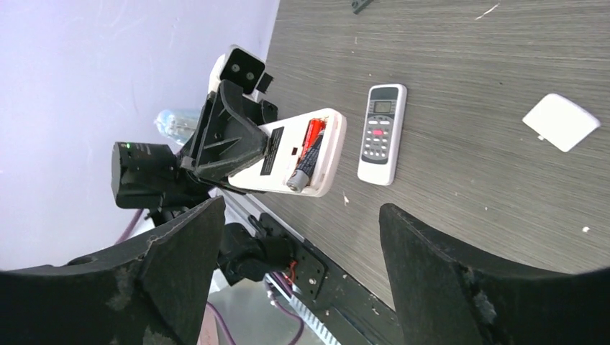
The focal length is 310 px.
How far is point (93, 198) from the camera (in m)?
0.626
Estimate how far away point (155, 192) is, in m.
0.338
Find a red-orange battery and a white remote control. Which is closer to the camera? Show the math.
Red-orange battery: pixel (316, 126), depth ≈ 19.2 cm
White remote control: pixel (384, 116), depth ≈ 41.2 cm
Compare the depths: 19.2 < 41.2
Answer: red-orange battery
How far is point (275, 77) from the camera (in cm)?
63.4
